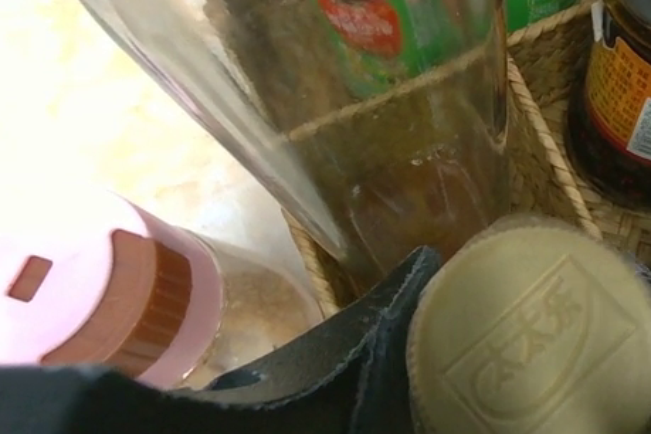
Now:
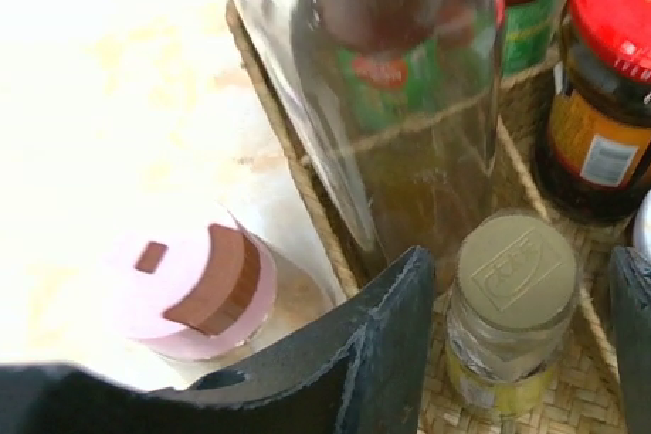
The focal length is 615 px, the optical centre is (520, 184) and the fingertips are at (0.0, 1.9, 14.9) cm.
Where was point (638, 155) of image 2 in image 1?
out of view
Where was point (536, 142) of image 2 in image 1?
[570, 108]
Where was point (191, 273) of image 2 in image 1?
[82, 299]
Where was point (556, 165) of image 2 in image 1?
[595, 136]
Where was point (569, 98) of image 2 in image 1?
[612, 48]
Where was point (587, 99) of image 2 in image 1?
[637, 49]
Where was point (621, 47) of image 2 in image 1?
out of view
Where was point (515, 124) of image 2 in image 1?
[544, 86]
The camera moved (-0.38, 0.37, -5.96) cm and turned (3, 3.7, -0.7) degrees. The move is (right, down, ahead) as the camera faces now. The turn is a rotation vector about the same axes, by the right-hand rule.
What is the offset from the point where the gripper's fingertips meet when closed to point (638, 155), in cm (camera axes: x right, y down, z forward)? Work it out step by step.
Match in image 1: out of view, so can't triangulate
Depth ~ 24.5 cm
Right of the camera = (x - centre x) * depth / focal length = (638 - 520) * 24.5 / 615 = 4.7 cm
Down from the camera = (y - centre y) * depth / focal length = (155 - 184) * 24.5 / 615 = -1.2 cm
Offset = (right, down, depth) - fingertips = (4.7, -1.2, 24.5) - (0.0, 1.9, 14.9) = (4.7, -3.1, 9.6) cm
If I closed now, would that point be between the fingertips? no
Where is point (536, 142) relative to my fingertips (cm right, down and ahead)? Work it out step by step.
Match in image 1: (570, 108)
Lens distortion: small
Corrected for the turn = (570, 108) rotated by (-3, -3.7, 0.7) degrees = (531, 141)
Parallax in x = 531 - 536 = -5 px, too small to triangulate
Depth ~ 29.7 cm
Right of the camera = (x - centre x) * depth / focal length = (536 - 520) * 29.7 / 615 = 0.8 cm
Down from the camera = (y - centre y) * depth / focal length = (142 - 184) * 29.7 / 615 = -2.0 cm
Offset = (right, down, depth) - fingertips = (0.8, -2.0, 29.7) - (0.0, 1.9, 14.9) = (0.8, -3.9, 14.8) cm
If I closed now, would that point be between the fingertips? no
